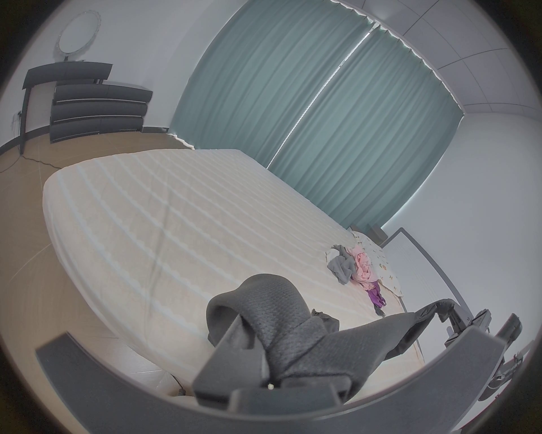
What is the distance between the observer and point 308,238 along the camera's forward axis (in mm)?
777

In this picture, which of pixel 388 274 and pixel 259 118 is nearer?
pixel 388 274

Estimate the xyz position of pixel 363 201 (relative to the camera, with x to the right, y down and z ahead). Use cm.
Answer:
(117.4, -19.5, 164.0)

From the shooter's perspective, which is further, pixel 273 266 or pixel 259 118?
pixel 259 118

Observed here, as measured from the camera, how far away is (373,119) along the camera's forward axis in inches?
47.86

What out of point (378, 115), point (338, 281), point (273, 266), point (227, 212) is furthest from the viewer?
point (378, 115)

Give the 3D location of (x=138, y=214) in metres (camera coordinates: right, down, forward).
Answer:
(-0.353, -0.007, 0.309)

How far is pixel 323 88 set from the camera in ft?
3.949

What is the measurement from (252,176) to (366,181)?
1381 millimetres

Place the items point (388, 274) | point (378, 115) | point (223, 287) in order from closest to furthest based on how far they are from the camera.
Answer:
point (223, 287)
point (388, 274)
point (378, 115)

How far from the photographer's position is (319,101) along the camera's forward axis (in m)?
1.285

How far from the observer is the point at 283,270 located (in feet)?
1.601

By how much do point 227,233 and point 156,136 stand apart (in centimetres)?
205.2

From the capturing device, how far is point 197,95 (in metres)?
1.481

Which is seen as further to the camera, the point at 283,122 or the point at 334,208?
the point at 334,208

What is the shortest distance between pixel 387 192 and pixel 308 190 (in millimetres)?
1031

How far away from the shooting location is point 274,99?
1.374 meters

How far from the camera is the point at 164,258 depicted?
28.4 centimetres

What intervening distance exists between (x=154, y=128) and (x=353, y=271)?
2660mm

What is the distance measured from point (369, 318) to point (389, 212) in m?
1.652

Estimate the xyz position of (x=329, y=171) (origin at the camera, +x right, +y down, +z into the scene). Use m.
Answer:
(0.687, -0.518, 1.589)

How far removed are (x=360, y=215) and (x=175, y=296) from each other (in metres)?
2.028

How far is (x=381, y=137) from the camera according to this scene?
1.277 metres
